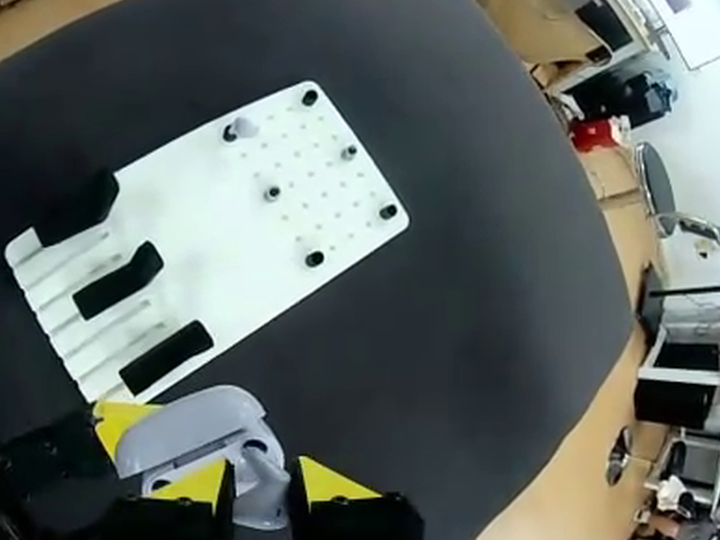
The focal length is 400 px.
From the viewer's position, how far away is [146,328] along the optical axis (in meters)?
0.24

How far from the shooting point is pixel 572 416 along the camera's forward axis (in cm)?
44.3

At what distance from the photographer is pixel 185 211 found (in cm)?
26.7

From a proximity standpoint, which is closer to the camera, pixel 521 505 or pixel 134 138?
pixel 134 138

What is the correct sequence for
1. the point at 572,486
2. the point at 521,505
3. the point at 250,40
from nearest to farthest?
1. the point at 250,40
2. the point at 521,505
3. the point at 572,486

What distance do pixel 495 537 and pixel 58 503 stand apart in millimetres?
1641

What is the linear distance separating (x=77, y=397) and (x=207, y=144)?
0.715 ft

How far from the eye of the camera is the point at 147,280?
0.23 m

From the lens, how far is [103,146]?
9.90 inches

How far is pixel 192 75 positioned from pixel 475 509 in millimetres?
508

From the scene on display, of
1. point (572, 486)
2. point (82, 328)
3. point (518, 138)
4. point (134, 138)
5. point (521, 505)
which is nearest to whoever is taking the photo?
point (82, 328)

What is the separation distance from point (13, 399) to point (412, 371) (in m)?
0.33

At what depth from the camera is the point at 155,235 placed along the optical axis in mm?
255

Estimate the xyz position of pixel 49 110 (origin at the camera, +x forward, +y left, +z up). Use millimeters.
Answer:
(233, 245, 146)

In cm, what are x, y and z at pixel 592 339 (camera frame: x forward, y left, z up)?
(47.6, -33.1, -8.3)

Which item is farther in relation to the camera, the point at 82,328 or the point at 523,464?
the point at 523,464

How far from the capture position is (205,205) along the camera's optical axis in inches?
10.79

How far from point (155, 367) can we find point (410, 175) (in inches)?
10.81

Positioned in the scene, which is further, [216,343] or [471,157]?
[471,157]

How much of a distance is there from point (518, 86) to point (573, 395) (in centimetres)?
41.6

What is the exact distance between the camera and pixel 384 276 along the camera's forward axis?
337 mm

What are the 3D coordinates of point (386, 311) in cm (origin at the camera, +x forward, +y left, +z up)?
(33.3, -2.2, -3.5)

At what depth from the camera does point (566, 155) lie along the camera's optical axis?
19.98 inches
